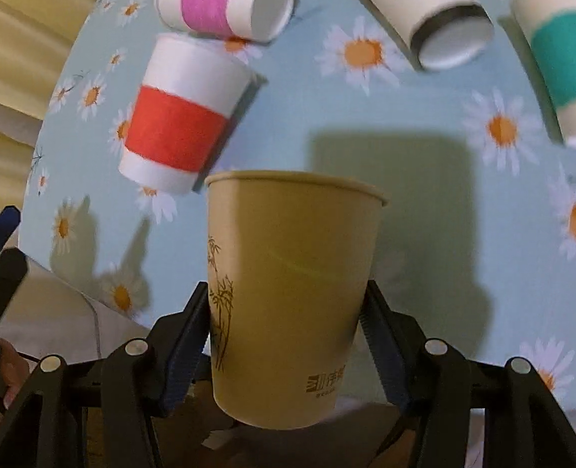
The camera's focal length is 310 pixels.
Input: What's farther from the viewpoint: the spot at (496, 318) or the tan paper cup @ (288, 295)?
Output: The spot at (496, 318) is further.
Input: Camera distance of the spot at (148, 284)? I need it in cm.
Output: 21.9 centimetres, roughly.
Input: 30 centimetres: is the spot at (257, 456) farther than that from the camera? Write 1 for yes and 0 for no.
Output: 1
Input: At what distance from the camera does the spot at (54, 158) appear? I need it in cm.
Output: 29.9 centimetres.
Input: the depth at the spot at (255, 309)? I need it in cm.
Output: Approximately 8.9 centimetres.
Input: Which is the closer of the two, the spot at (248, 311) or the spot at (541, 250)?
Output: The spot at (248, 311) is in front.
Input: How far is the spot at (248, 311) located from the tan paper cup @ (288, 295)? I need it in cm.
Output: Looks like 1.4 centimetres.
